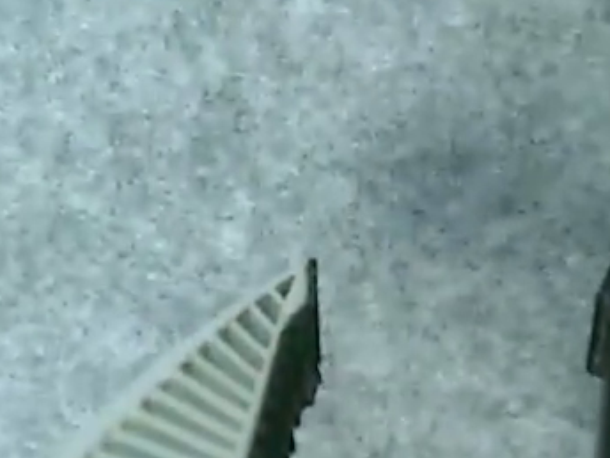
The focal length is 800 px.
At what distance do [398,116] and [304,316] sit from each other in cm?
4.2

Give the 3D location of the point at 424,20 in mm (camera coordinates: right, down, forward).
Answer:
(20, -36, 134)

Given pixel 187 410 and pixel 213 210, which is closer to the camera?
pixel 187 410

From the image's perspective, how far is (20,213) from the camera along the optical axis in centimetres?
15.5

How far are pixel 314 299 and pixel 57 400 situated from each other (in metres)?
0.067

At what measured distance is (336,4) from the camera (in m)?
0.136

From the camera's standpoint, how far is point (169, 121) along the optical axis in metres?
0.146

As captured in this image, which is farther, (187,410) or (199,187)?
(199,187)

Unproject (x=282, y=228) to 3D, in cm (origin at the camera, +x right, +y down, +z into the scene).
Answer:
(-0.4, 0.0, 14.8)

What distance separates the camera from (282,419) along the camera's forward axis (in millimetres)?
104

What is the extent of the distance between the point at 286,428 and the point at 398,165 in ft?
0.178

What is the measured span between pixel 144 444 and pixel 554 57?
8.9cm

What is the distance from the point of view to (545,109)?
135 mm

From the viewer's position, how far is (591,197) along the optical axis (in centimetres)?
13.7

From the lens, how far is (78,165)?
0.151 metres

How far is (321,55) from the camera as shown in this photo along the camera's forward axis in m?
0.139

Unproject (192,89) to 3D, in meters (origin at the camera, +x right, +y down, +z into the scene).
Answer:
(-0.020, -0.025, 0.144)

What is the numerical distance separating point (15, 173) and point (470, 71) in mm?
84

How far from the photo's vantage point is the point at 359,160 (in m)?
0.142

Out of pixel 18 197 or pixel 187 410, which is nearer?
pixel 187 410

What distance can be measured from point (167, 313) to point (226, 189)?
0.027 m
